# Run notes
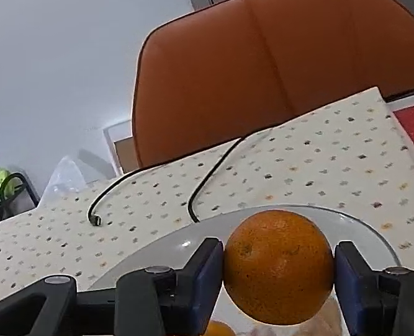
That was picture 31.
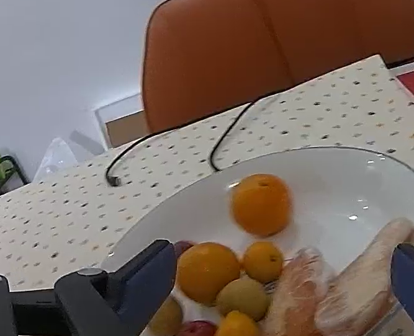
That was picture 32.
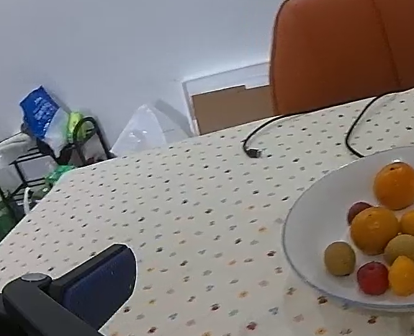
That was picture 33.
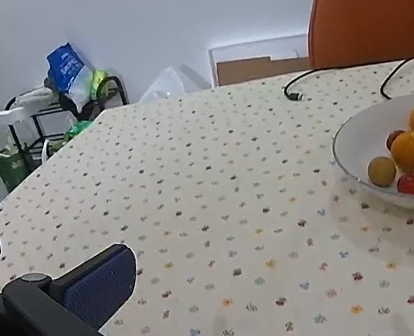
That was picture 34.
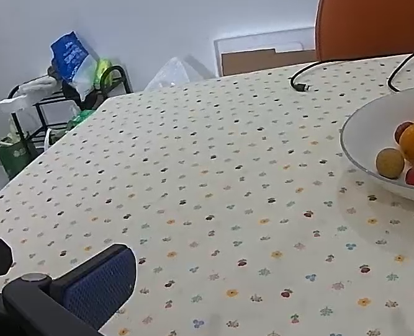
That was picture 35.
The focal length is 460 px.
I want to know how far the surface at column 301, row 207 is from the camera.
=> Roughly 37.6cm from the viewpoint.
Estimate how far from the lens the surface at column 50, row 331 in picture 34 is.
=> Looks like 7.3cm.
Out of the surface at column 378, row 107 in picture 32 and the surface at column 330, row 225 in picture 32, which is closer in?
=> Should be the surface at column 330, row 225 in picture 32.
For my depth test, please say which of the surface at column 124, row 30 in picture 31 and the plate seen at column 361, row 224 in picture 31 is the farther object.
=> The surface at column 124, row 30 in picture 31 is further away.
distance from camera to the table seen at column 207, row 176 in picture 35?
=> Estimated at 47.4cm.
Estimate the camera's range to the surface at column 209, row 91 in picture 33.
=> Roughly 187.0cm from the viewpoint.
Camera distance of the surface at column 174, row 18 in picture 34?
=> Its depth is about 194.4cm.
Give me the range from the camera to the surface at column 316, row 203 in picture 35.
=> I'd say 37.7cm.
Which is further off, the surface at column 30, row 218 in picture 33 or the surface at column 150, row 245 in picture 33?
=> The surface at column 30, row 218 in picture 33.
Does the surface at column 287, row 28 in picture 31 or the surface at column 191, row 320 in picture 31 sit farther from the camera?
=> I think the surface at column 287, row 28 in picture 31.
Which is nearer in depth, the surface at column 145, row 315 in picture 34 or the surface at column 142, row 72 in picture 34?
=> The closer one is the surface at column 145, row 315 in picture 34.
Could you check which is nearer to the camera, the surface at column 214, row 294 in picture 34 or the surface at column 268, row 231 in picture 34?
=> It's the surface at column 214, row 294 in picture 34.
